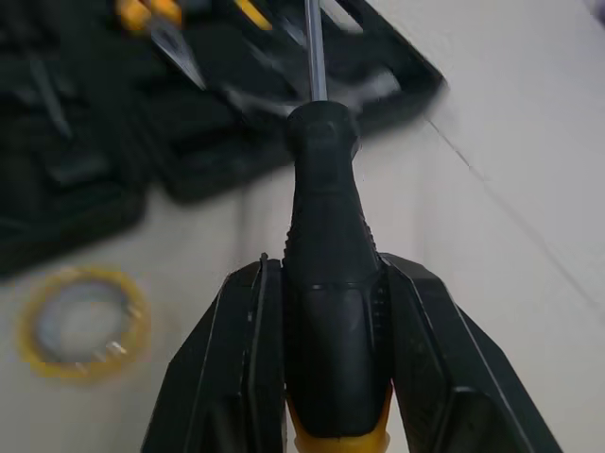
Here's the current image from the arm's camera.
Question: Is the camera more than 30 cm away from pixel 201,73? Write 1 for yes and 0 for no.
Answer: 0

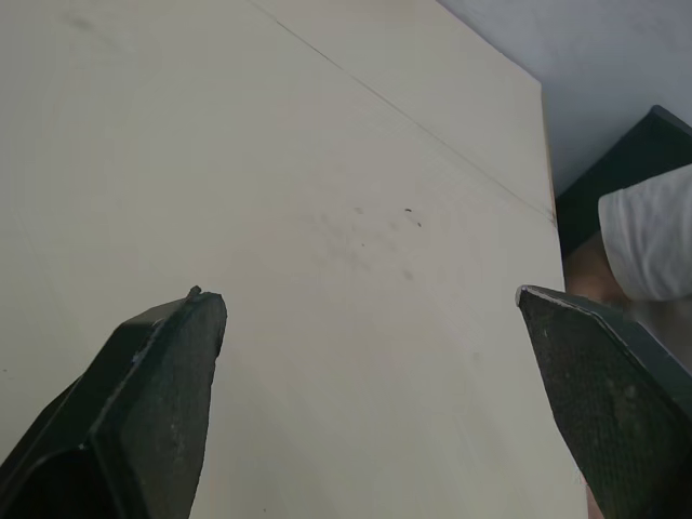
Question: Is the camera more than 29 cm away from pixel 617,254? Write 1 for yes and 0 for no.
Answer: 1

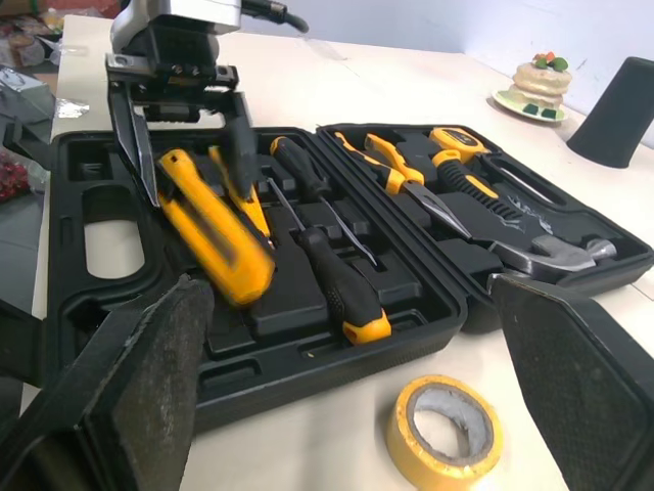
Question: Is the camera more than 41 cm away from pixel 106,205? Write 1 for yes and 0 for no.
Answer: 0

